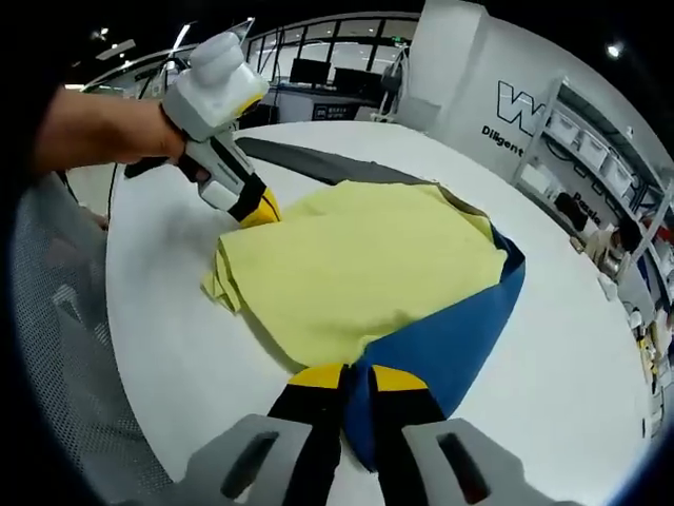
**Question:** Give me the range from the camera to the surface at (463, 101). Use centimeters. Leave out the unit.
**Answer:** 173.6

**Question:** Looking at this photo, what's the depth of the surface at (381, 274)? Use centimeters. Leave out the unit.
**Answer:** 20.0

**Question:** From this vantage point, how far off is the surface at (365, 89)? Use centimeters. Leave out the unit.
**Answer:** 213.4

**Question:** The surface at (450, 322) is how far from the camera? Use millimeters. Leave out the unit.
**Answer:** 167

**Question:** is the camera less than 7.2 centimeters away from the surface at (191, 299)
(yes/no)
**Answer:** No

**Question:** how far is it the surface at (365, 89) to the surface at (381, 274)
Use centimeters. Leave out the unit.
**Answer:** 293.1

